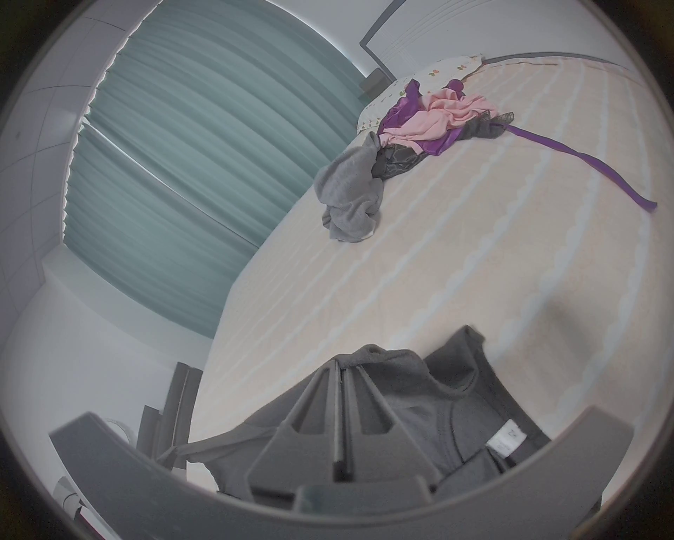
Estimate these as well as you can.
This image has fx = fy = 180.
> How far does the camera sit from the spot at pixel (322, 124)?
1212 millimeters
> Please give distance of the spot at pixel (228, 165) from the spot at pixel (466, 213).
1626 millimeters
> Camera-to-spot at pixel (268, 377) range?
328 millimeters
> Tell me which of the spot at pixel (359, 286) and the spot at pixel (228, 165) sits nearer to the lens.
the spot at pixel (359, 286)
> is the spot at pixel (275, 244) more distant from the lens than the spot at pixel (229, 260)
no
> At what distance from the camera does the spot at pixel (466, 213) appear?
201 millimeters
> Please estimate how far the spot at pixel (322, 124) lies from the spot at pixel (275, 244).
1082 millimeters
